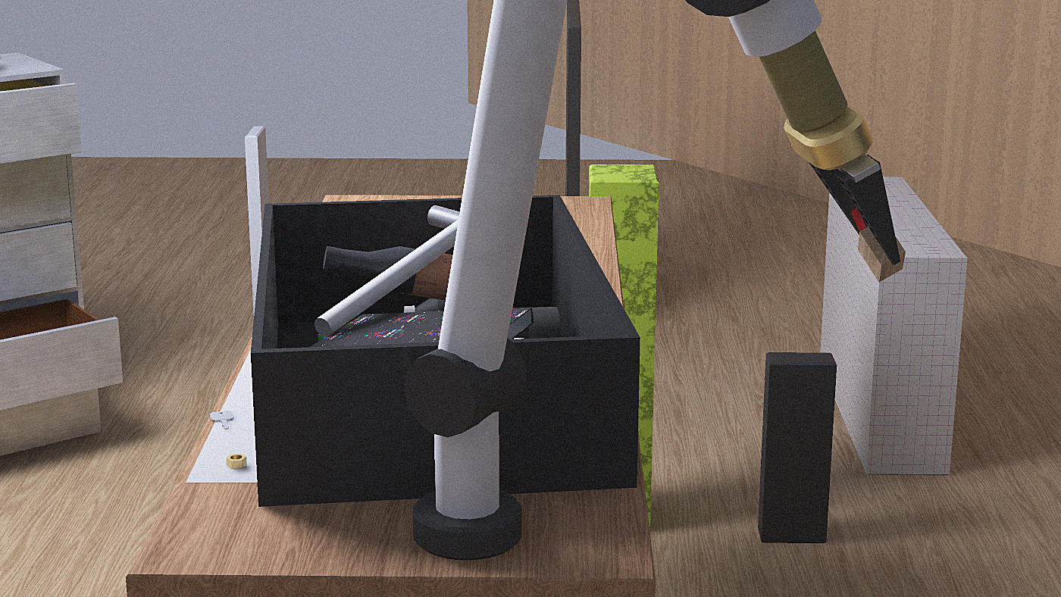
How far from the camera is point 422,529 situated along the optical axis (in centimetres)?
166.7

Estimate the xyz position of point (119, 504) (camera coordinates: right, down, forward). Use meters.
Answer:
(-0.858, 0.430, 3.559)

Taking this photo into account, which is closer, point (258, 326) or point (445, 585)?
point (445, 585)

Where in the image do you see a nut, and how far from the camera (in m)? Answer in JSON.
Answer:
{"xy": [236, 461], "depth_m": 1.864}

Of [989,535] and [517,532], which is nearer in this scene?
[517,532]

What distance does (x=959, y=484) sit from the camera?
3.660 meters

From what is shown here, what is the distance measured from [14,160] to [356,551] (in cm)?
220.1

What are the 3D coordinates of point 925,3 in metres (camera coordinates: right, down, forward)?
(1.259, -0.941, 5.432)

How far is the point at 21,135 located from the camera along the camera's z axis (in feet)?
11.801

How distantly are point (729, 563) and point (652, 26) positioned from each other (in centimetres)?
356.5

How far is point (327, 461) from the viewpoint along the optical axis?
176.9 centimetres

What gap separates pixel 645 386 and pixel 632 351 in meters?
1.567

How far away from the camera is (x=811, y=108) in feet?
4.286

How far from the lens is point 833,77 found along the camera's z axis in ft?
4.295

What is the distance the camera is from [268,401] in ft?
5.712

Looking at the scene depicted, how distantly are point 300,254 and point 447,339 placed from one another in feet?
2.411

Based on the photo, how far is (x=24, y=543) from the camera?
3.382m

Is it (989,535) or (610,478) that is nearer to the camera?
(610,478)
